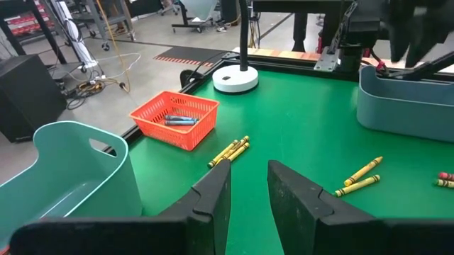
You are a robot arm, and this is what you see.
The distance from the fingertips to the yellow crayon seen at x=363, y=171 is 31.8 centimetres.
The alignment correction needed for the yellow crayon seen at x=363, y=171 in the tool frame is 19.8 centimetres to the right and 12.6 centimetres down.
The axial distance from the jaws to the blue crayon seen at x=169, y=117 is 40.3 centimetres.
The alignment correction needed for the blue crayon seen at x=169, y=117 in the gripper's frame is 14.7 centimetres to the left and 9.6 centimetres down.
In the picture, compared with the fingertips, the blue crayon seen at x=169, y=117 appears higher.
